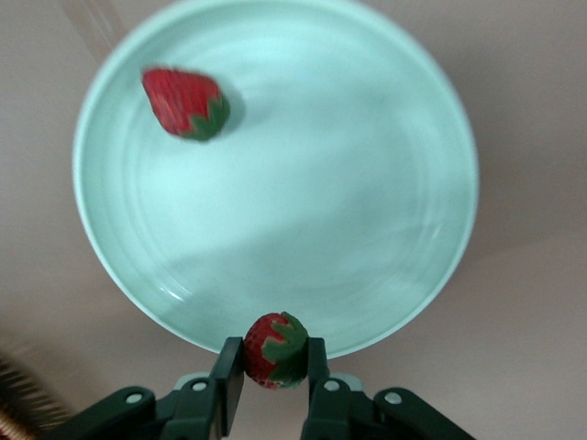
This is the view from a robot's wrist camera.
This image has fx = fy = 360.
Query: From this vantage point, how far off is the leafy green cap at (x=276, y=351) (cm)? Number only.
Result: 14.1
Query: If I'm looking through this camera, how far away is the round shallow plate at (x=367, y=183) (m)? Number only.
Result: 0.193
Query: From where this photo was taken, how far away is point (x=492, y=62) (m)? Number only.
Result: 0.171
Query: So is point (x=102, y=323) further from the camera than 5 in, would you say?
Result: yep
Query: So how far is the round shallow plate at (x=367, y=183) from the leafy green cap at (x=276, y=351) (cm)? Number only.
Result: 10.1
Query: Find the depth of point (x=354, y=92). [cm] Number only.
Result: 17.3
